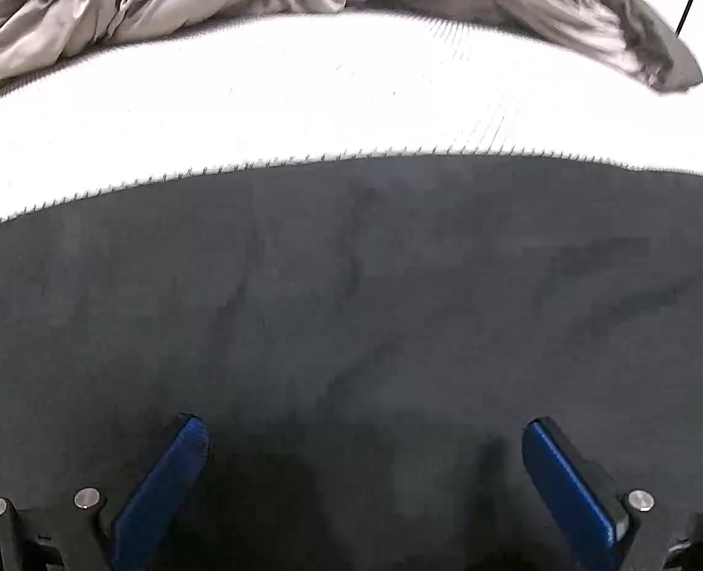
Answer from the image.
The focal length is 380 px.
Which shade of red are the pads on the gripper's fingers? The pads are blue, not red.
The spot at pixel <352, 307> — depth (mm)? The distance between the camera and the spot at pixel <352, 307> comes out to 175 mm.
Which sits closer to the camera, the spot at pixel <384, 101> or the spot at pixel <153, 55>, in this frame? From the camera's viewpoint, the closer of the spot at pixel <384, 101> and the spot at pixel <153, 55> is the spot at pixel <384, 101>.
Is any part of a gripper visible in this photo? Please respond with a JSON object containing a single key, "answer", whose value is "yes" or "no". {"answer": "yes"}
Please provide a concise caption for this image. Open gripper facing dark fabric with a white band above
